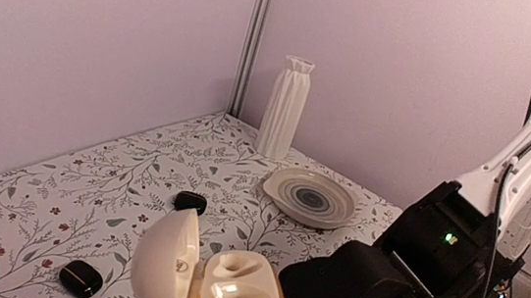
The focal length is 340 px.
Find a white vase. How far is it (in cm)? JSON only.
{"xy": [292, 86], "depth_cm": 71.0}
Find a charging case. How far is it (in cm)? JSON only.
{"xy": [235, 292], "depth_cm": 8.1}
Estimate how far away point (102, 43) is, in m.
0.553
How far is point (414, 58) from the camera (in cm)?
67.6
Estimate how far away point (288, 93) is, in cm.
71.8
